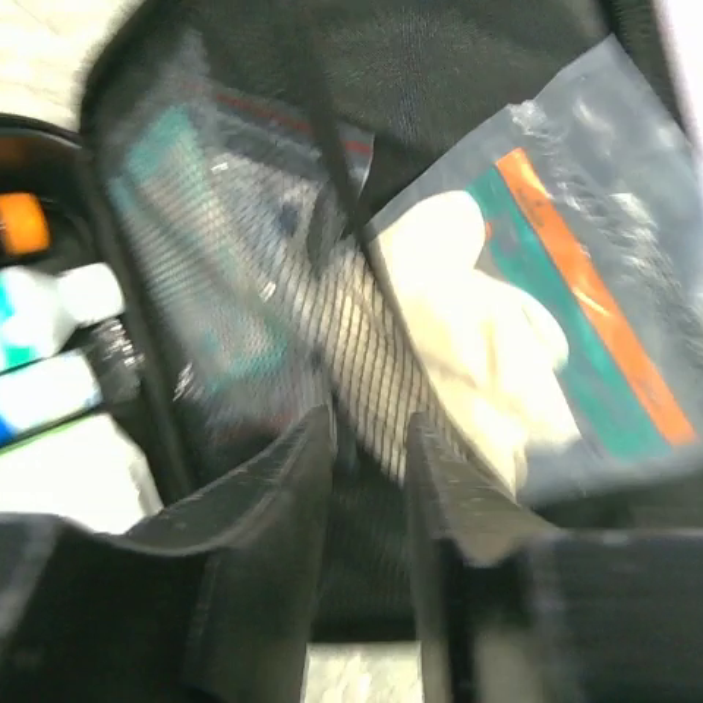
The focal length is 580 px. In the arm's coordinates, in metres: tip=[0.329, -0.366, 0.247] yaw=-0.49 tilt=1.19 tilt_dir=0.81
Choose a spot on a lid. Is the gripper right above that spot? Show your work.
Lid: at (27, 235)
Where the gripper would land: (239, 443)
Error right in the image ≈ -0.082 m
Error up in the image ≈ 0.099 m
Image right, in the arm's axes = (cos(yaw), sin(yaw)) = (cos(-0.49), sin(-0.49)) = (0.882, -0.471)
Image up, in the arm's axes = (-sin(yaw), cos(yaw)) = (0.471, 0.882)
Move = error right × image right + error up × image up = -0.082 × (0.882, -0.471) + 0.099 × (0.471, 0.882) = (-0.026, 0.126) m
Goal = tip + move = (0.329, -0.366) + (-0.026, 0.126) = (0.303, -0.240) m
Distance to move = √((-0.026)² + 0.126²) = 0.129 m
Lined up (within 0.02 m)? 0.129 ≥ 0.02, so no
